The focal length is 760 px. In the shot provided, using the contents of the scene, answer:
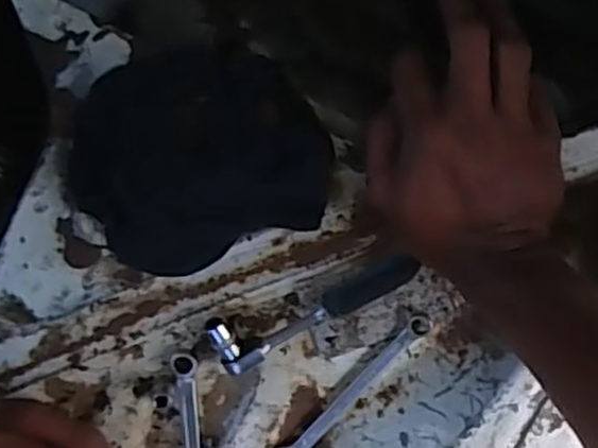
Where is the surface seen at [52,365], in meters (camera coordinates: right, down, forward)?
(-0.149, 0.086, 0.461)

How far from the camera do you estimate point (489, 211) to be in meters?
0.42

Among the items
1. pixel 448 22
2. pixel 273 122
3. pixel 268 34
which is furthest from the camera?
pixel 268 34

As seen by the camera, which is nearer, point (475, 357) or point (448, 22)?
point (448, 22)

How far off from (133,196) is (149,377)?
122 millimetres

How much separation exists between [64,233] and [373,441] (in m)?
0.23

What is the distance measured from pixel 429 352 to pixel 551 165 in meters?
0.14

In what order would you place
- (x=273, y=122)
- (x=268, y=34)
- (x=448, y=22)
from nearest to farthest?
(x=448, y=22), (x=273, y=122), (x=268, y=34)

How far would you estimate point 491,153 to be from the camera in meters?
0.41

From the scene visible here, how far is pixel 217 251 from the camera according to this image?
462 mm

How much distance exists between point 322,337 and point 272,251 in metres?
0.07

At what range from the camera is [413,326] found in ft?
1.57

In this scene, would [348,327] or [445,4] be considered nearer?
[445,4]

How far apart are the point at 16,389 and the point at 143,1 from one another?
26.2 centimetres

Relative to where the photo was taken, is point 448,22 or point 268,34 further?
point 268,34

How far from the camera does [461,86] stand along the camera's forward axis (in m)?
0.40

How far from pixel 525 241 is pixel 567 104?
20.3cm

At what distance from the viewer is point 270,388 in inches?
18.99

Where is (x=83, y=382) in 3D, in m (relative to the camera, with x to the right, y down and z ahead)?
(-0.133, 0.098, 0.471)

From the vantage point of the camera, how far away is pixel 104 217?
442 mm

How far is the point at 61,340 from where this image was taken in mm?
458

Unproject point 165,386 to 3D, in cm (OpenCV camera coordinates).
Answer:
(-8.3, 10.1, 47.3)

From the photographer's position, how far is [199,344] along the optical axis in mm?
480
